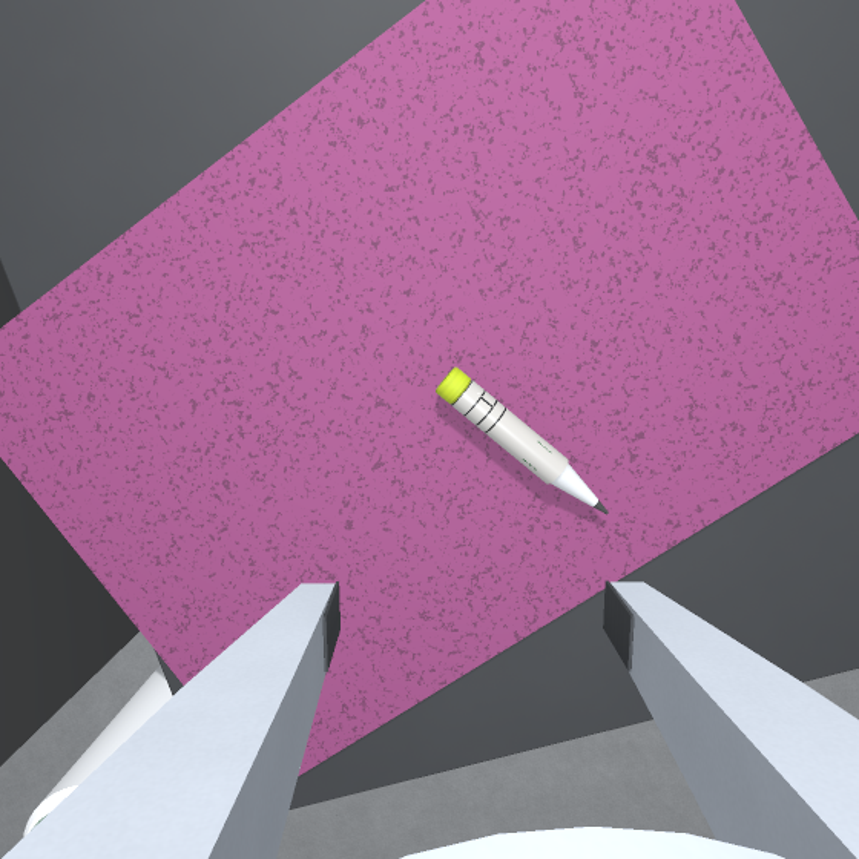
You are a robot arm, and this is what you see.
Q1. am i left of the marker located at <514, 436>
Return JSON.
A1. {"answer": true}

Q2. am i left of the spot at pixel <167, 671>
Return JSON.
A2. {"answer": false}

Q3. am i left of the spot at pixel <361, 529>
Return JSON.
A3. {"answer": false}

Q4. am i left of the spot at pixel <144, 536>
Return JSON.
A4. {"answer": false}

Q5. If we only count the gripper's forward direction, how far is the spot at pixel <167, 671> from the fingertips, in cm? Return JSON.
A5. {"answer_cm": 17.5}

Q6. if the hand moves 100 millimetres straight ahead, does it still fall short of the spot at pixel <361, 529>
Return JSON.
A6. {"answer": true}

